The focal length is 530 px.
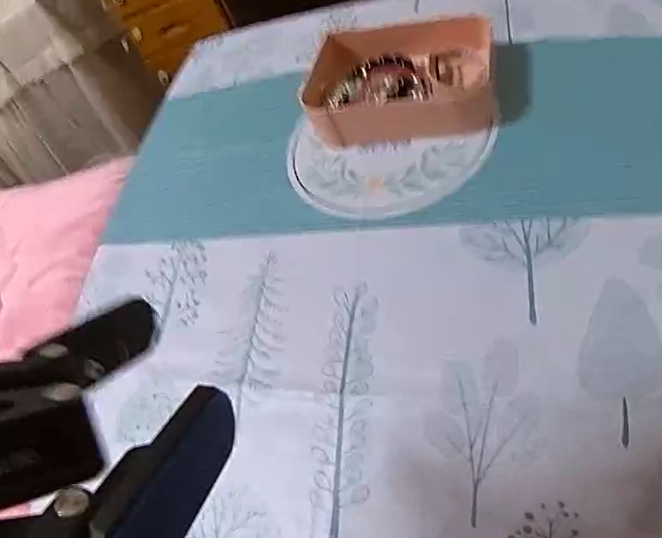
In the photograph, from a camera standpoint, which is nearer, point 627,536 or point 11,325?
point 627,536

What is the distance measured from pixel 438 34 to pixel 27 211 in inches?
33.90

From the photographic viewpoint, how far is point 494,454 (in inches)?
11.74

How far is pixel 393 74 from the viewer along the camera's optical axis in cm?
48.6

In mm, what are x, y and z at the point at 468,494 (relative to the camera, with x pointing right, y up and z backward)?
(77, -139, -292)

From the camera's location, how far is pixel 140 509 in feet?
0.269

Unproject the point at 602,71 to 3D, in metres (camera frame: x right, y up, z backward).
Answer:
(0.250, 0.188, -0.421)

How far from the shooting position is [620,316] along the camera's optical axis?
30.7 centimetres

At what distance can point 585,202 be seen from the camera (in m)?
0.359

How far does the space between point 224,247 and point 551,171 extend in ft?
0.961

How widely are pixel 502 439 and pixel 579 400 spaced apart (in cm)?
5.4

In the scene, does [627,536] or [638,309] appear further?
[638,309]

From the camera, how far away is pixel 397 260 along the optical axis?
39.8 cm

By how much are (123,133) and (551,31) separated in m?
1.365

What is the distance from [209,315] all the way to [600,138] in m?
0.363

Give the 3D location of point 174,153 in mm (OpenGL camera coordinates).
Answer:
(-189, 130, -589)

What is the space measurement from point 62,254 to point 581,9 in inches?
33.09

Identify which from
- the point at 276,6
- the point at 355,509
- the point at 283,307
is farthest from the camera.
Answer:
the point at 276,6

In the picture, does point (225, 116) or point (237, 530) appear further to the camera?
point (225, 116)

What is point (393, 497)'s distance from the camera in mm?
309

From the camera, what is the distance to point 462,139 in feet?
1.433

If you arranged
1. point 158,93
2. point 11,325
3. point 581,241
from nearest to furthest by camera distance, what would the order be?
1. point 581,241
2. point 11,325
3. point 158,93

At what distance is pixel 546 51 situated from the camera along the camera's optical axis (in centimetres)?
45.9
